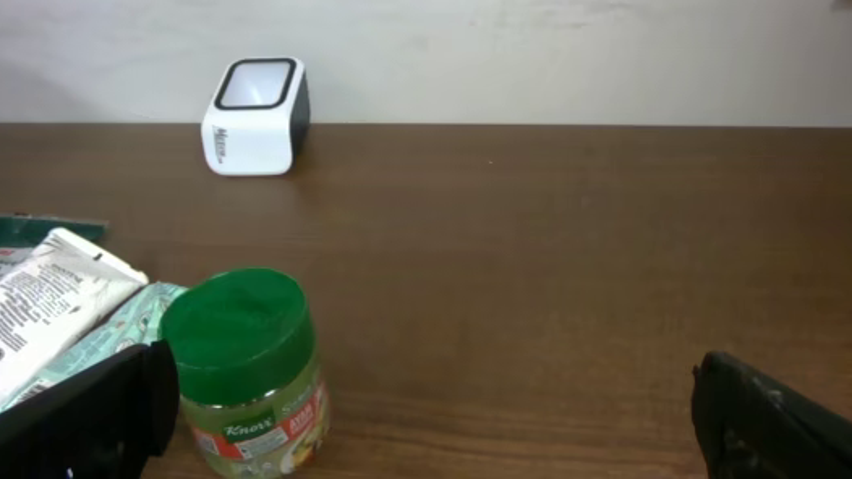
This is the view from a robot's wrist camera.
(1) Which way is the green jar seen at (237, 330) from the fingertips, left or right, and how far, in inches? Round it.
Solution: 3 in to the left.
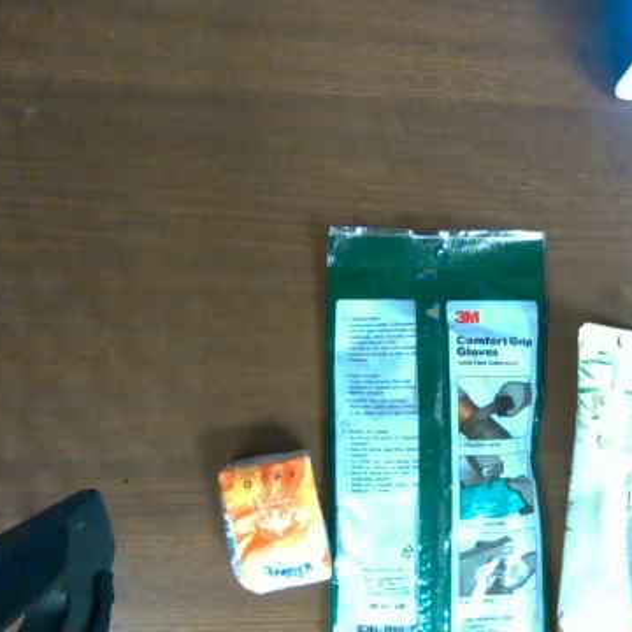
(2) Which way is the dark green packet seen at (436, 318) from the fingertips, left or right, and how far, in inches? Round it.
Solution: 1 in to the right.
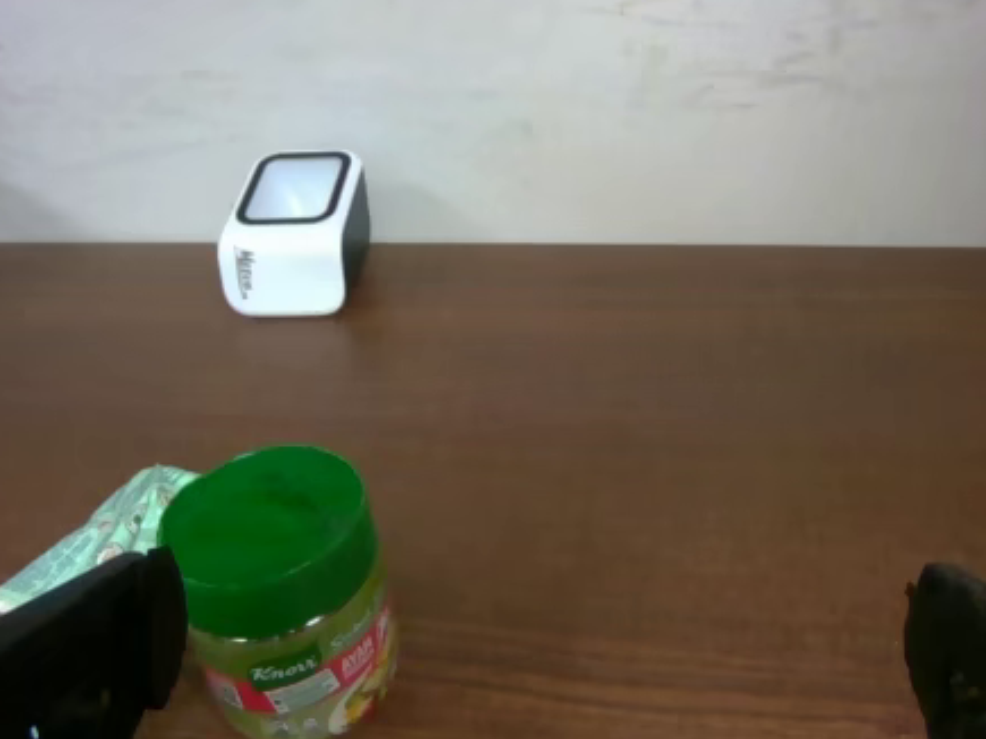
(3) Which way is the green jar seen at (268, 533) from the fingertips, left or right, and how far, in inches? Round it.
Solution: 3 in to the left.
